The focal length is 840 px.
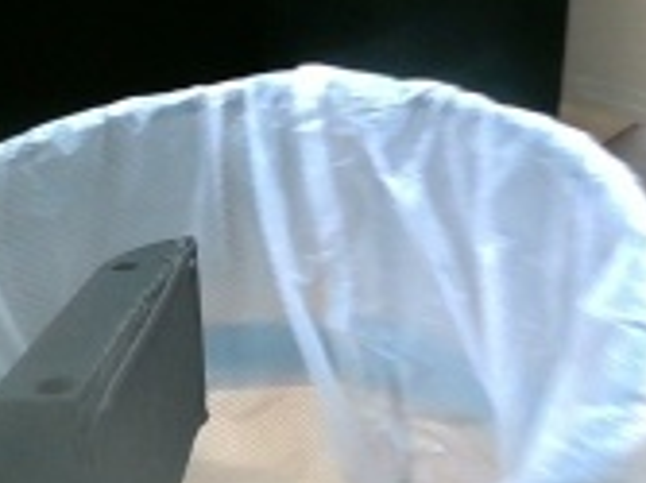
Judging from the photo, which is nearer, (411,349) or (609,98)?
(411,349)

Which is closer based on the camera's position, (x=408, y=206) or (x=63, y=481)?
(x=63, y=481)

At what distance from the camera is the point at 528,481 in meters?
0.141

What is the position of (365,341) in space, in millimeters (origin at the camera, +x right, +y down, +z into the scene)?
(18, 41, 338)

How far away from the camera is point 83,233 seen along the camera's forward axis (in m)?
0.314

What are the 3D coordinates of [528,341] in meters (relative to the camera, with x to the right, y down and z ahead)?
(0.067, 0.033, 0.270)

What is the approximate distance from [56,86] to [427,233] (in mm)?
898

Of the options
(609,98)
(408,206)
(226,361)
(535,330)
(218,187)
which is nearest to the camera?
(535,330)

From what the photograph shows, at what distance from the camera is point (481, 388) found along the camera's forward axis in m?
0.304

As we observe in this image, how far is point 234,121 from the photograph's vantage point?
314 mm

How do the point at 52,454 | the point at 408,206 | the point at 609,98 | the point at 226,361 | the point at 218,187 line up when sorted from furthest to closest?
1. the point at 609,98
2. the point at 226,361
3. the point at 218,187
4. the point at 408,206
5. the point at 52,454

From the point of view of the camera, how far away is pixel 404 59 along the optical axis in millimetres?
1321

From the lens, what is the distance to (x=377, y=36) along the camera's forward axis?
1.281 meters

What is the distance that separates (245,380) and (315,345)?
39 mm

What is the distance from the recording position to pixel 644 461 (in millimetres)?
147

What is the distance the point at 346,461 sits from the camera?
1.238 ft

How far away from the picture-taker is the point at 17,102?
107.1 centimetres

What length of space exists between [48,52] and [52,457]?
3.525ft

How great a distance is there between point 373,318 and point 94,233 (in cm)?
11.1

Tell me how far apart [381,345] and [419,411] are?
1.32 inches

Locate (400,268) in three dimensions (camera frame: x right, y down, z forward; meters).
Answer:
(0.029, 0.010, 0.312)

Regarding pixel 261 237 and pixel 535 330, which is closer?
pixel 535 330

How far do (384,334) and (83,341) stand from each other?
0.256 metres
